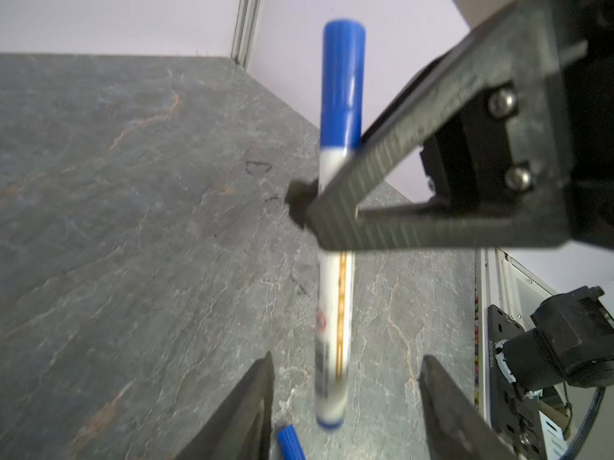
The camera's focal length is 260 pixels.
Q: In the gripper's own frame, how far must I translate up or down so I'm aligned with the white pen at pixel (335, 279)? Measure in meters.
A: up 0.032
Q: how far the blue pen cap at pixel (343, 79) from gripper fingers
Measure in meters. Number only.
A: 0.094
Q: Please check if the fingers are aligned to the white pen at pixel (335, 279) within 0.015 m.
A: No.
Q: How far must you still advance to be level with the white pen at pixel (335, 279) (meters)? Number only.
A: 0.012
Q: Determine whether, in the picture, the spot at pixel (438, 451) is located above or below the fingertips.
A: Below.
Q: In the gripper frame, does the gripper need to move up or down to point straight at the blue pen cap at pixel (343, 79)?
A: up
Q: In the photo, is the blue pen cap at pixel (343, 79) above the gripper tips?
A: Yes.
